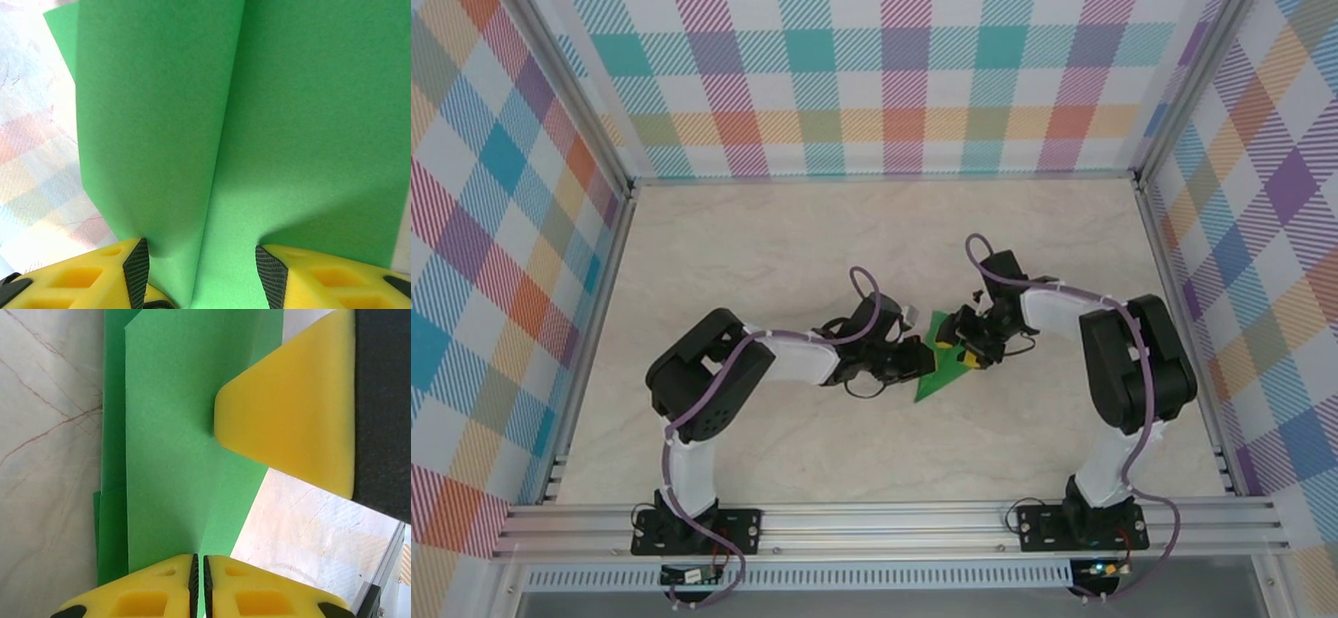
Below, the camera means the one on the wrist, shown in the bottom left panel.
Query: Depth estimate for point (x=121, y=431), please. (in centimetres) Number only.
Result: 8.5
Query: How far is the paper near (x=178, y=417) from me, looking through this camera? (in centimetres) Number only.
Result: 9.1
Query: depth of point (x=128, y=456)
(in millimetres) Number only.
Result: 83
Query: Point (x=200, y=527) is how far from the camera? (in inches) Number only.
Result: 4.3
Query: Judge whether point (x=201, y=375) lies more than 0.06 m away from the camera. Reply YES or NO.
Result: YES
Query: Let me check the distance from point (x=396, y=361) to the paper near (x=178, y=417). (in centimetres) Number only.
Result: 5.5
